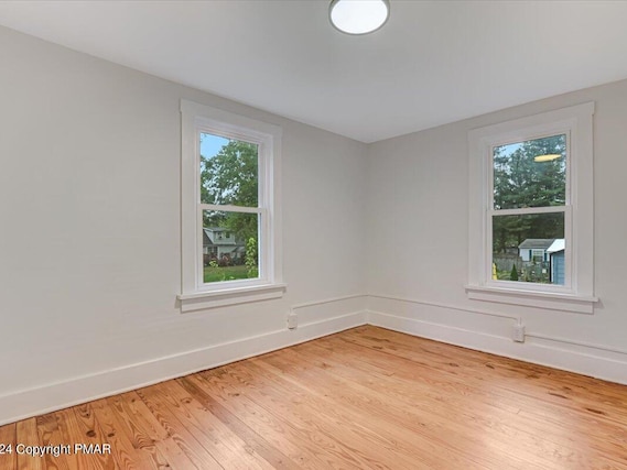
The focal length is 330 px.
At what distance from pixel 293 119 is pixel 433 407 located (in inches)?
116

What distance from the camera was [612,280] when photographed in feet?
8.34

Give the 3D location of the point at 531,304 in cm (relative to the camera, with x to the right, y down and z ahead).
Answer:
(202, 64, 294)

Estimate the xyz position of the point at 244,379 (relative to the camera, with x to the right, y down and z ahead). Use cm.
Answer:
(-55, 116, 264)

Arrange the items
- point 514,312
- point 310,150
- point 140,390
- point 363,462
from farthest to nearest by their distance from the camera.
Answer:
point 310,150, point 514,312, point 140,390, point 363,462

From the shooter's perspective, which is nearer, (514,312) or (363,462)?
(363,462)

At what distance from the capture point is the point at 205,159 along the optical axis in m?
2.99

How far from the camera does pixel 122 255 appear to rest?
2451mm

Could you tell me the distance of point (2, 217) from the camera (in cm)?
203

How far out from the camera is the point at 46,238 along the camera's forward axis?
2164 mm

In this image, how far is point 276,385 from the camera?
8.23 ft

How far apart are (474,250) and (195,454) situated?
9.74ft

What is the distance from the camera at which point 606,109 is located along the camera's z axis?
2.57 m

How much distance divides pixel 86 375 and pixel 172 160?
5.53 ft

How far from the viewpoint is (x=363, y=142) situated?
14.3 ft

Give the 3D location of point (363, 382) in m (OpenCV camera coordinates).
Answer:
(0.39, 1.16, 2.55)

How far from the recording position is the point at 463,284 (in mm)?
3417

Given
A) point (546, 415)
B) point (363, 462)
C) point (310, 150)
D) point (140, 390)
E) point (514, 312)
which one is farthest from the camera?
point (310, 150)

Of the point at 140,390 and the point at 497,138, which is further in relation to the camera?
the point at 497,138

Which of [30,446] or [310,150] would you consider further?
[310,150]

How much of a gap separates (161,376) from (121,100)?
2.13 metres

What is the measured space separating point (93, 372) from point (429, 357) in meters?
2.75

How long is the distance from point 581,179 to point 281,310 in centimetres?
299
